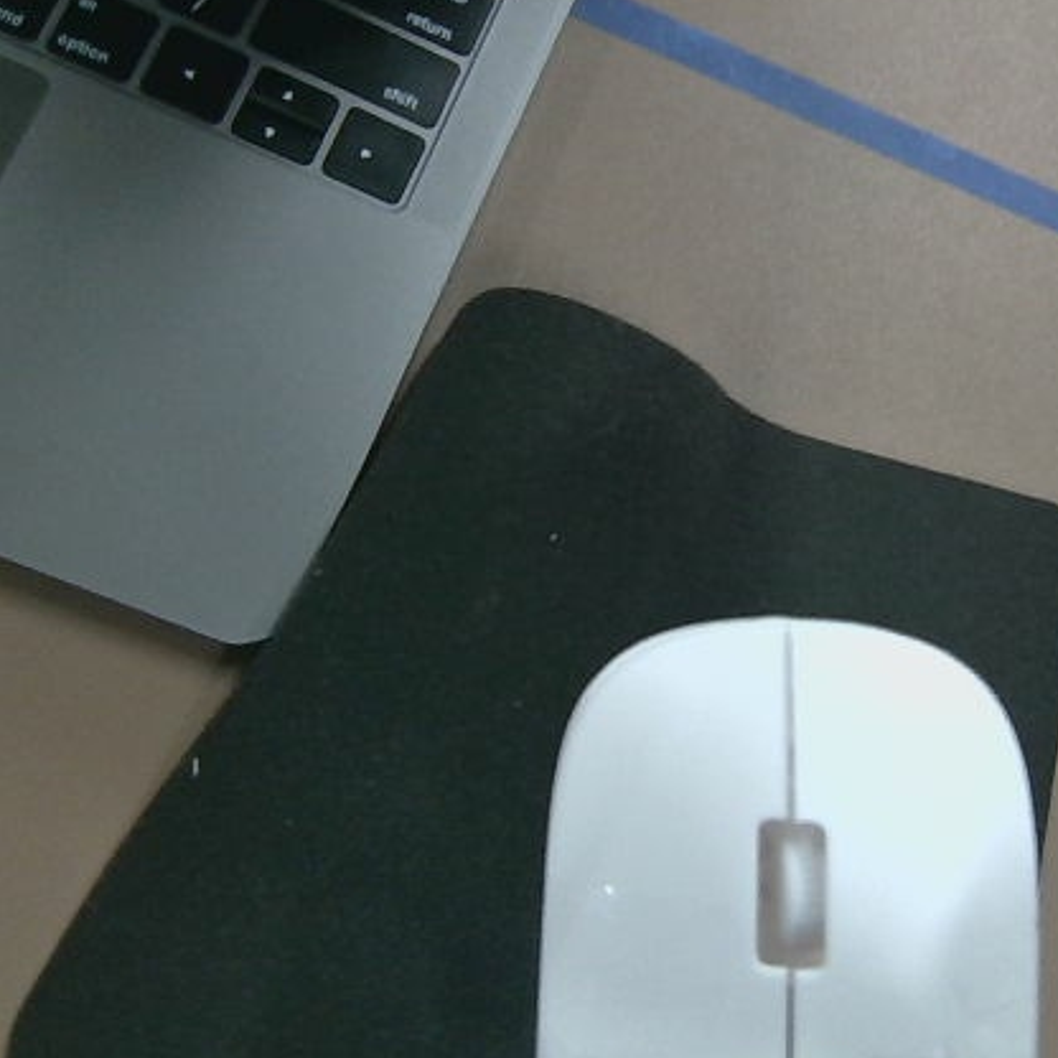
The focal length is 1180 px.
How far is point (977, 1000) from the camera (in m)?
0.120
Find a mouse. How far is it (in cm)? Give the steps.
Pixel: (845, 779)
Edge pixels: (545, 868), (1036, 868)
Size in pixels = 1036 - 545 = 491 px
Physical size ≈ 5.1 cm
Depth = focal length · physical size / size in pixels = 1180 · 5.1 / 491 = 12.3 cm
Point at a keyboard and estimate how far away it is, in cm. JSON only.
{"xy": [309, 29], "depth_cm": 24.7}
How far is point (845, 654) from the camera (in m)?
0.126
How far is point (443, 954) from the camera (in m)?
0.218
